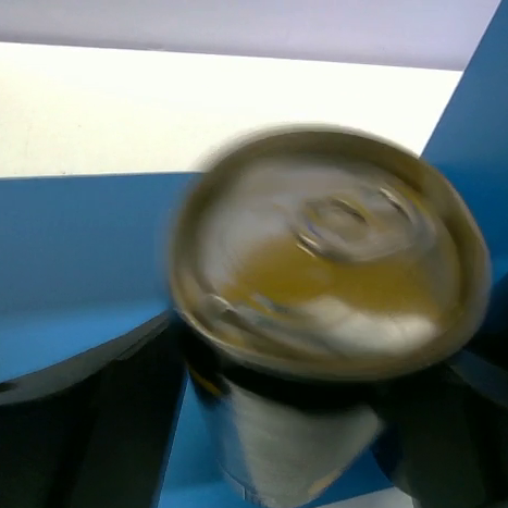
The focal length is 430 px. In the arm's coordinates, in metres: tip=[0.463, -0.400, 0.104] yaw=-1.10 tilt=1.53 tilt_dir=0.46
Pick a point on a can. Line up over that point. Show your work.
Can: pixel (331, 276)
Going straight down, the gripper lands at: (289, 314)
Error right in the image ≈ 0.003 m
Error up in the image ≈ -0.014 m, after correcting for the viewing angle (in raw pixels, the point is above the landing spot)
Image right, in the arm's axes = (cos(yaw), sin(yaw)) = (cos(-1.10), sin(-1.10)) = (0.454, -0.891)
Image up, in the arm's axes = (-sin(yaw), cos(yaw)) = (0.891, 0.454)
Move = error right × image right + error up × image up = 0.003 × (0.454, -0.891) + (-0.014) × (0.891, 0.454) = (-0.011, -0.009) m
Goal = tip + move = (0.463, -0.400) + (-0.011, -0.009) = (0.452, -0.409) m
Length of the move = √((-0.011)² + (-0.009)²) = 0.014 m
Lined up already (within 0.02 m)? 0.014 < 0.02, so yes
